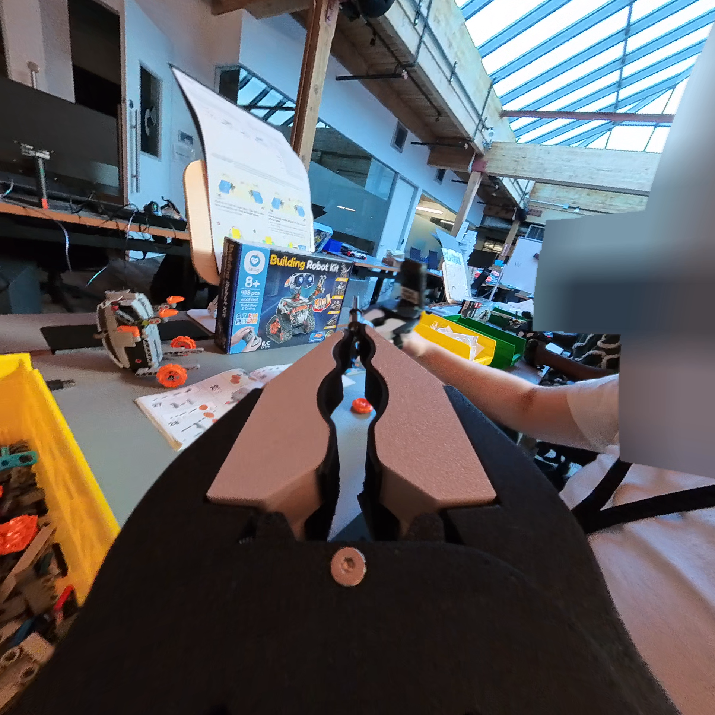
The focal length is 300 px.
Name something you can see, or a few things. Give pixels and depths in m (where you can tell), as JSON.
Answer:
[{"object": "thin dark axle", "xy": [355, 311]}, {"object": "blue kit box", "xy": [283, 301], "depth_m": 0.662}, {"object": "orange gear", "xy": [362, 404]}, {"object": "grey table", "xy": [116, 433], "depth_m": 0.364}]

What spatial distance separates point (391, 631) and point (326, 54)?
413.1cm

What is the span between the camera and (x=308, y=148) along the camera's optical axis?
317.4 cm

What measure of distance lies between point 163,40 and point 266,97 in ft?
3.813

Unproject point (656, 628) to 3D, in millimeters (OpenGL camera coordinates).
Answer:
(213, -193, -214)

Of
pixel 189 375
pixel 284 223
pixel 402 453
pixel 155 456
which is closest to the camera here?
pixel 402 453

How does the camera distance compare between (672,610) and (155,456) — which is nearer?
(672,610)

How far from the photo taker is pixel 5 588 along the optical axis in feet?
0.661

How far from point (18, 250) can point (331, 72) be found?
4.842 m

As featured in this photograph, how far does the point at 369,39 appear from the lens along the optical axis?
410.6 centimetres

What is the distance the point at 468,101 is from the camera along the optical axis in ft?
16.389

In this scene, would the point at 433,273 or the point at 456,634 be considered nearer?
the point at 456,634

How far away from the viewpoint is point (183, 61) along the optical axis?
11.707 ft

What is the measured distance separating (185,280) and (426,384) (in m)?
2.410

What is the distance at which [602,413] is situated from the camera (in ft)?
1.395

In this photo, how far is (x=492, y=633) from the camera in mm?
43

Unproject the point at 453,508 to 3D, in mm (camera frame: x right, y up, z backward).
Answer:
(20, -32, -63)

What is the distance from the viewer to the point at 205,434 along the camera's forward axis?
8.0cm
